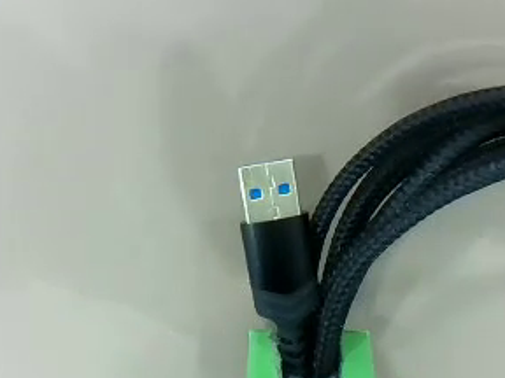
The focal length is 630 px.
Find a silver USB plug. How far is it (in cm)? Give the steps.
Location: (274, 196)
Edges: (265, 164), (273, 219)
Apparent size = √((273 - 265)² + (219 - 164)²) = 56 px
Physical size ≈ 1.1 cm
Distance from the camera = focal length × physical size / apparent size = 630 × 1.1 / 56 = 12.4 cm
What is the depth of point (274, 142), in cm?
14.5
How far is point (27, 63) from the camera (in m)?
0.135
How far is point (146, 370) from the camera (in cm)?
16.3
